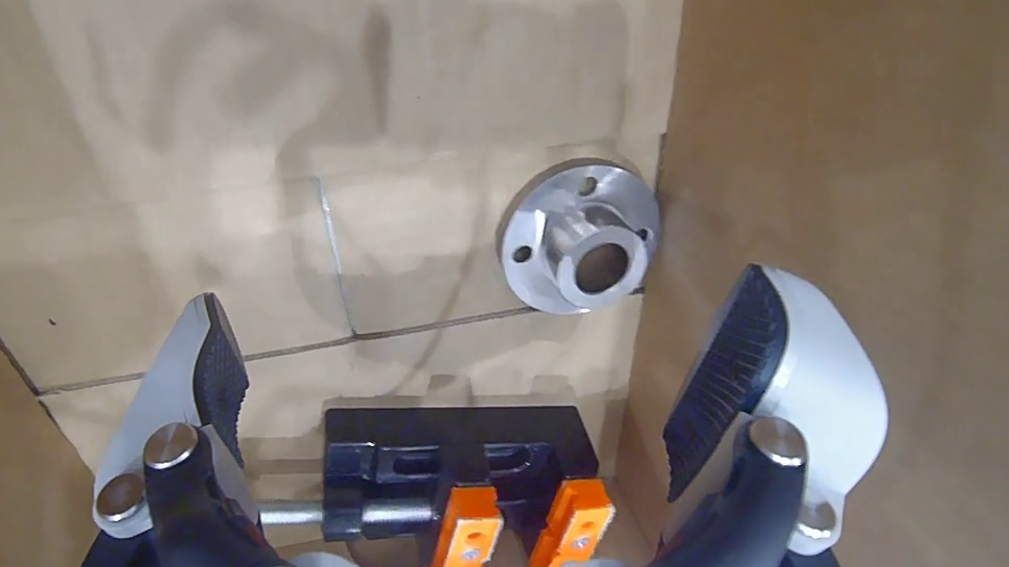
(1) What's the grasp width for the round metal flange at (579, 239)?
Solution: The round metal flange at (579, 239) is approximately 5.6 cm in width.
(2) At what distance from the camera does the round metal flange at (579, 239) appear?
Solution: The depth of the round metal flange at (579, 239) is 16.1 cm.
